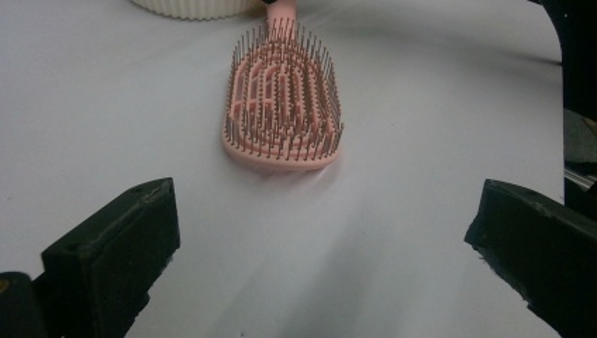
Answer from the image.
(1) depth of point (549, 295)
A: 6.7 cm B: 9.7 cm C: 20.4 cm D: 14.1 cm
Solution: A: 6.7 cm
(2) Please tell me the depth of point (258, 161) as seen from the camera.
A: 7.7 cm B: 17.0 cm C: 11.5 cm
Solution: B: 17.0 cm
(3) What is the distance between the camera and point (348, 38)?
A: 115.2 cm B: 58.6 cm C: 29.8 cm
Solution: C: 29.8 cm
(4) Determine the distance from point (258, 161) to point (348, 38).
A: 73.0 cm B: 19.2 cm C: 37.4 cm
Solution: B: 19.2 cm
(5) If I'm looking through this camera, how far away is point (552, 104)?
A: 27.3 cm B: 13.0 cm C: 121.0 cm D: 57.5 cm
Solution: A: 27.3 cm
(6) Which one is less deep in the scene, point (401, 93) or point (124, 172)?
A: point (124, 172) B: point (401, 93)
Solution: A: point (124, 172)
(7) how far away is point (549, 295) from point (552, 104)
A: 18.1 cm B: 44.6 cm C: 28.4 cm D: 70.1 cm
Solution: C: 28.4 cm
